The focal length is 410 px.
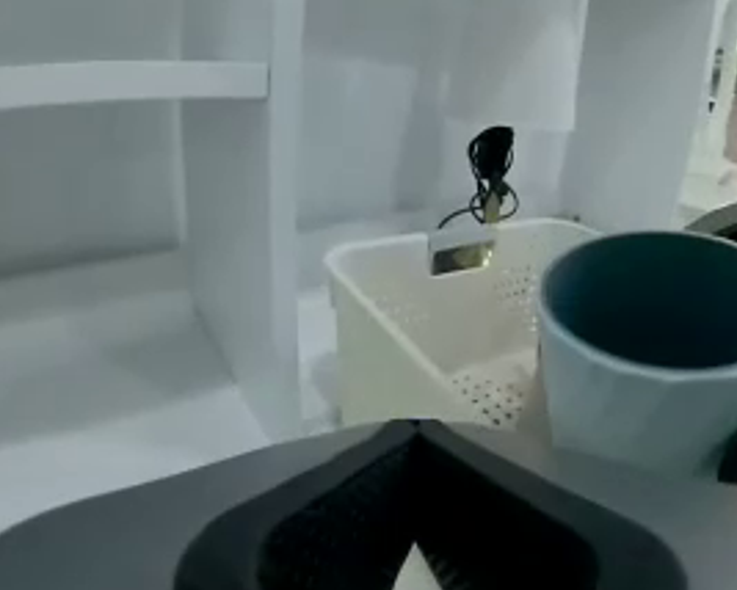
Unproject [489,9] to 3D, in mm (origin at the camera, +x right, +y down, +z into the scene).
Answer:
(122, -291, 351)

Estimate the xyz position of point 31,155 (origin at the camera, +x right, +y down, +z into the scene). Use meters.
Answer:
(-0.300, -0.109, 0.304)

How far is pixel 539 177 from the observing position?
0.74 meters

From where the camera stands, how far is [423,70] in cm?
49.4

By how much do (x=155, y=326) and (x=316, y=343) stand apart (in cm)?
15.9

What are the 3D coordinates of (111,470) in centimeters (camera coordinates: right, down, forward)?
(-17.3, 12.3, 26.1)

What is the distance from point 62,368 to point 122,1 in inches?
12.57

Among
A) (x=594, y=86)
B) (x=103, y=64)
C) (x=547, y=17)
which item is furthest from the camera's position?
(x=594, y=86)

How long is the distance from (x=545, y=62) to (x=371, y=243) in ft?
0.91

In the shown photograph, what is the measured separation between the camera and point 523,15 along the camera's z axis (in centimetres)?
33.9

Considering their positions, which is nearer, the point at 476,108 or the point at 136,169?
the point at 136,169

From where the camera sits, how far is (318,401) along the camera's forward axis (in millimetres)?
345

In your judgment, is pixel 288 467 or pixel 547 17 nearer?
pixel 288 467

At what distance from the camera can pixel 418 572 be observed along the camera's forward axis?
0.753 feet

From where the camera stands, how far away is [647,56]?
549mm

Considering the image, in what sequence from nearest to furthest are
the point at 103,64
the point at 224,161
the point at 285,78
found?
the point at 103,64
the point at 285,78
the point at 224,161

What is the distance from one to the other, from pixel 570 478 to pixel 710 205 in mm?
1559

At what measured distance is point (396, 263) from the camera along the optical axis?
303 millimetres

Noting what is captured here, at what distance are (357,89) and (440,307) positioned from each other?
0.29m

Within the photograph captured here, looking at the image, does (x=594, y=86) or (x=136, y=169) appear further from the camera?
(x=594, y=86)

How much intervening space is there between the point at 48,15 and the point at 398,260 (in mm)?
352

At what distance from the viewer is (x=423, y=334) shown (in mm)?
346

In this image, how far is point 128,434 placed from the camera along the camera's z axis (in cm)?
28.8
